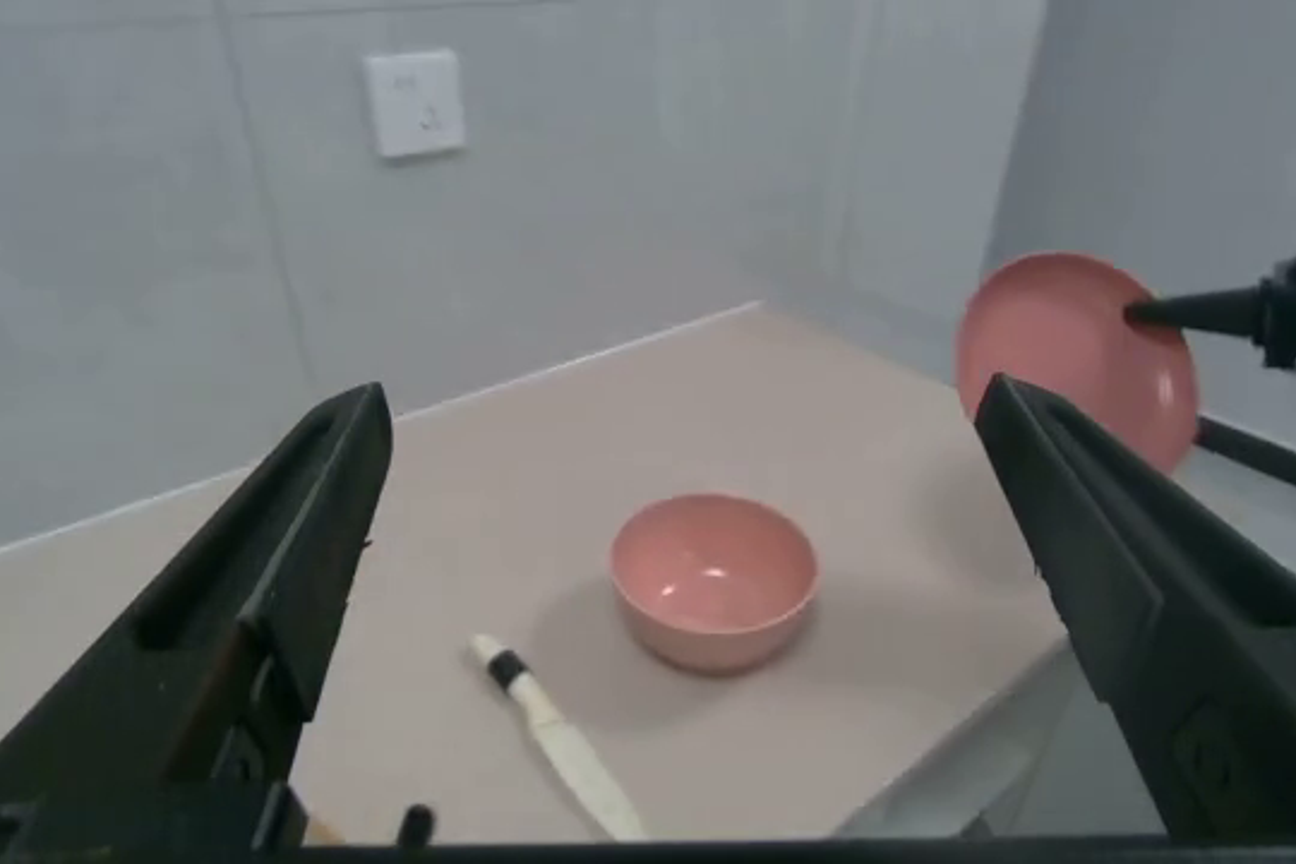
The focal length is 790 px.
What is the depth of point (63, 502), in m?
0.696
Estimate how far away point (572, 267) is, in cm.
93.1
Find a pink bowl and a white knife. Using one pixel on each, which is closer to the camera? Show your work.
Pink bowl: at (711, 577), depth ≈ 62.6 cm
White knife: at (550, 735), depth ≈ 50.1 cm
Compare the depths: 50.1 < 62.6
Answer: white knife
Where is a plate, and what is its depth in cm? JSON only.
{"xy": [1066, 349], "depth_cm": 55.7}
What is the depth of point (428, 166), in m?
0.766
